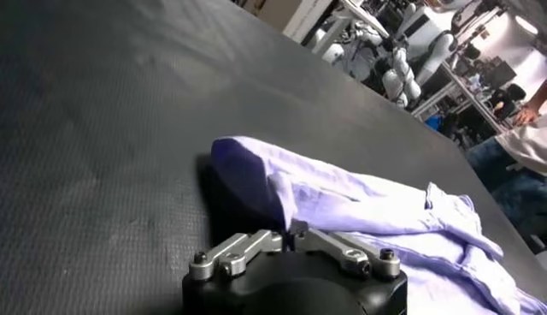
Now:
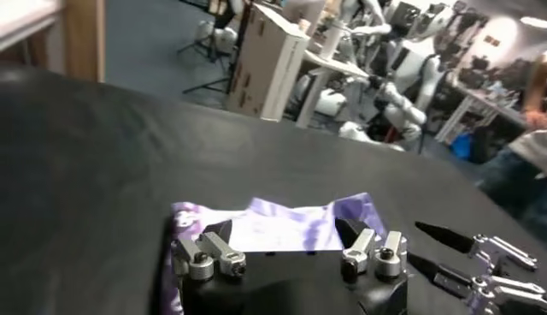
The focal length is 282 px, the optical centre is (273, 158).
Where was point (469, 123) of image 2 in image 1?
[444, 108]
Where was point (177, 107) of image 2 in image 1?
[238, 13]
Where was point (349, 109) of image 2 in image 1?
[343, 64]
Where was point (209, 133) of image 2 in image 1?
[274, 55]
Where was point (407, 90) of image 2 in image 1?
[410, 60]
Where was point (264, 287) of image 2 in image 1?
on the gripper
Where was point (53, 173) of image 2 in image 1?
[134, 57]
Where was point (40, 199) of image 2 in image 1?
[129, 88]
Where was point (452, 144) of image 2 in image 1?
[424, 122]
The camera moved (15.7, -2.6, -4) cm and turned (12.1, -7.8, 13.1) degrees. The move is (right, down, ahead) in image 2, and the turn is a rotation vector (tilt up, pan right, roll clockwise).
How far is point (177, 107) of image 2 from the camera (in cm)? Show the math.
Same point in image 1: (238, 13)
Lens distortion: small
Without the rotation = (238, 13) rotated by (-12.1, 7.8, -13.1) degrees = (255, 89)
Disparity in x = 255 - 177 = 78 px
Pixels from centre = 255 - 273 = -18 px
Depth = (focal length · move right - pixels from centre · move ahead) / disparity = (282 · 15.7 - (-18) · (-4)) / 78 = (4427.4 - 72) / 78 = 4355.4 / 78 = 55.8 cm
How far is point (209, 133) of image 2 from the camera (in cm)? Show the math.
Same point in image 1: (274, 55)
Lens distortion: small
Without the rotation = (274, 55) rotated by (-12.1, 7.8, -13.1) degrees = (296, 116)
Disparity in x = 296 - 209 = 87 px
Pixels from centre = 296 - 273 = 23 px
Depth = (focal length · move right - pixels from centre · move ahead) / disparity = (282 · 15.7 - 23 · (-4)) / 87 = (4427.4 - (-92)) / 87 = 4519.4 / 87 = 51.9 cm
